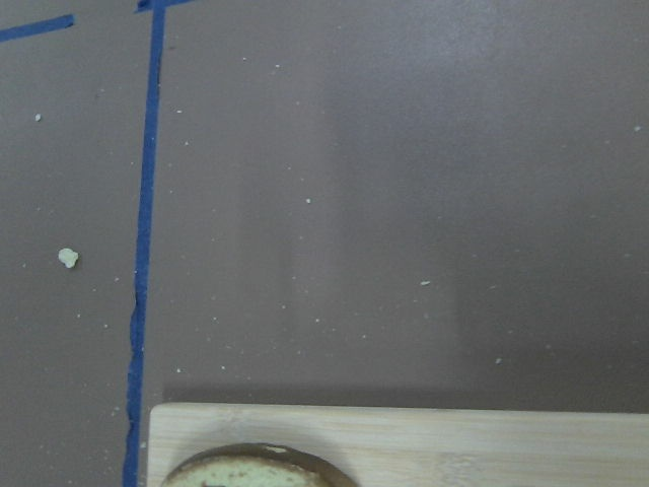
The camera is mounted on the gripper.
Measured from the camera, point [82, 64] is 33.7 centimeters away.
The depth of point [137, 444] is 27.4 centimeters.
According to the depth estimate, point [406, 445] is 22.3 centimeters from the camera.
